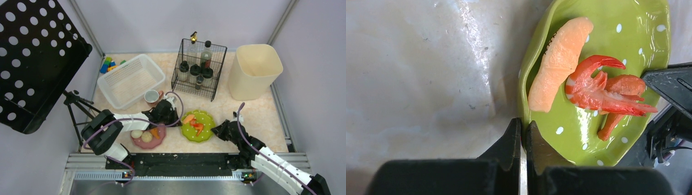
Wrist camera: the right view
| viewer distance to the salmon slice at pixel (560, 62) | 13.7 cm |
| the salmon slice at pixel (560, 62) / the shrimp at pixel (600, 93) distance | 4.7 cm |
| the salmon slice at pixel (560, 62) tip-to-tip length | 7.3 cm |
